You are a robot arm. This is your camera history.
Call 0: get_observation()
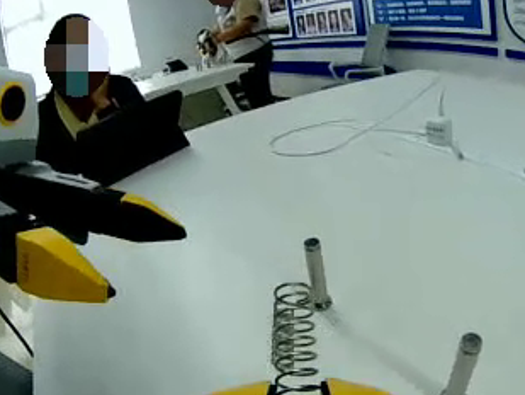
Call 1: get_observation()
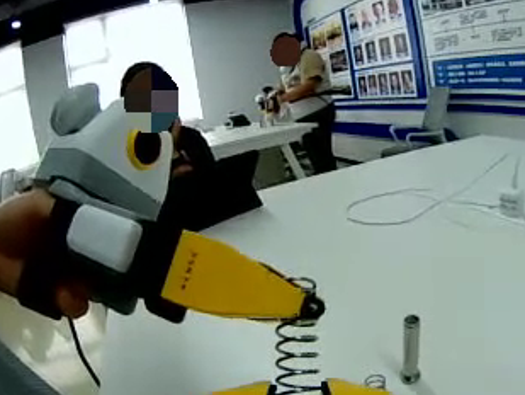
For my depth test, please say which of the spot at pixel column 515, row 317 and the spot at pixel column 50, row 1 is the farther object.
spot at pixel column 50, row 1

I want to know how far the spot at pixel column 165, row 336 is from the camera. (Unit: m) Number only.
0.359

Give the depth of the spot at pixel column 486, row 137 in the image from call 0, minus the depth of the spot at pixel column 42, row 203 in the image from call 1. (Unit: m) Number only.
0.323

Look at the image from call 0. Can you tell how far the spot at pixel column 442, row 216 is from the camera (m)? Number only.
0.332

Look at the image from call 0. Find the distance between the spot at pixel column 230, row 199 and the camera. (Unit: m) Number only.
0.463

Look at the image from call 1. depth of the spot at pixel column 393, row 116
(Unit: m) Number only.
3.310

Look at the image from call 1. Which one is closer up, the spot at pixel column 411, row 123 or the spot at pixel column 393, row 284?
spot at pixel column 393, row 284

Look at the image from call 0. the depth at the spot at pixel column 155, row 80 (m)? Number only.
2.783

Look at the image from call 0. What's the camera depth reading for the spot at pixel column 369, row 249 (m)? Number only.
0.312

